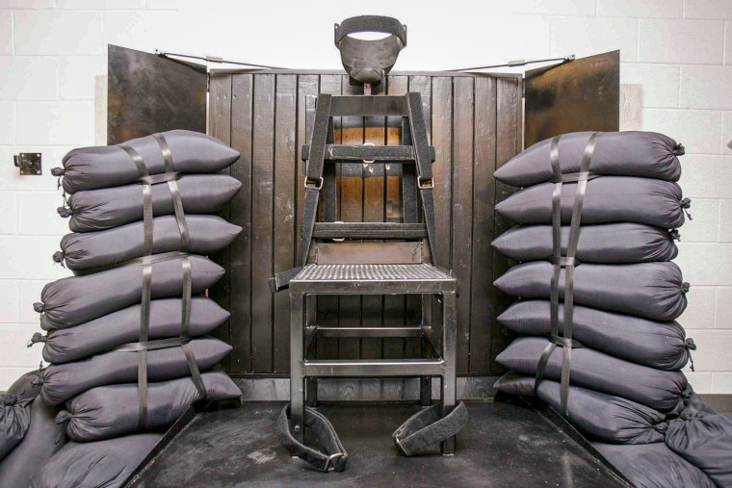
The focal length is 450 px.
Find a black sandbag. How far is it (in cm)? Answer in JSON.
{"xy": [608, 333], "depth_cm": 126.4}
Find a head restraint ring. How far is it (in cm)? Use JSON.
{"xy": [369, 50], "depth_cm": 146.3}
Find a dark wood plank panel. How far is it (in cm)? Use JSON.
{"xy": [360, 199], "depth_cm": 163.4}
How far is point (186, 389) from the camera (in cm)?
133.9
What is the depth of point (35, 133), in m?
1.668
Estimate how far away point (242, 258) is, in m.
1.625
